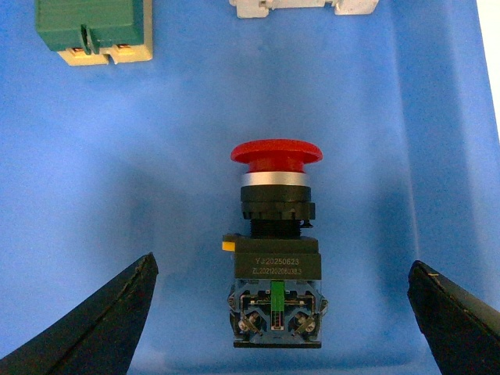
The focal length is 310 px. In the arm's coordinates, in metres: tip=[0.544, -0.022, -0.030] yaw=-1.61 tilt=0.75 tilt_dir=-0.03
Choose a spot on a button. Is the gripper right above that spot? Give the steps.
Button: pixel (275, 235)
Spot straight below the gripper: (274, 258)
Error right in the image: about 0.002 m
Error up in the image: about 0.008 m
Image right, in the arm's axes = (cos(yaw), sin(yaw)) = (cos(-1.61), sin(-1.61)) = (-0.039, -0.999)
Image up, in the arm's axes = (-sin(yaw), cos(yaw)) = (0.999, -0.039)
Move = error right * image right + error up * image up = 0.002 * (-0.039, -0.999) + 0.008 * (0.999, -0.039) = (0.008, -0.002) m
Goal = tip + move = (0.544, -0.022) + (0.008, -0.002) = (0.552, -0.024) m
Distance to move = sqrt(0.008^2 + (-0.002)^2) = 0.008 m
Lined up (within 0.02 m)? 0.008 < 0.02, so yes
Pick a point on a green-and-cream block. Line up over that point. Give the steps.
Green-and-cream block: pixel (94, 32)
Spot straight below the gripper: (274, 258)
Error right in the image: about -0.078 m
Error up in the image: about 0.094 m
Image right, in the arm's axes = (cos(yaw), sin(yaw)) = (cos(-1.61), sin(-1.61)) = (-0.039, -0.999)
Image up, in the arm's axes = (-sin(yaw), cos(yaw)) = (0.999, -0.039)
Move = error right * image right + error up * image up = -0.078 * (-0.039, -0.999) + 0.094 * (0.999, -0.039) = (0.097, 0.074) m
Goal = tip + move = (0.544, -0.022) + (0.097, 0.074) = (0.641, 0.052) m
Distance to move = sqrt(0.097^2 + 0.074^2) = 0.122 m
Lined up before moving (within 0.02 m)? 0.122 >= 0.02, so no
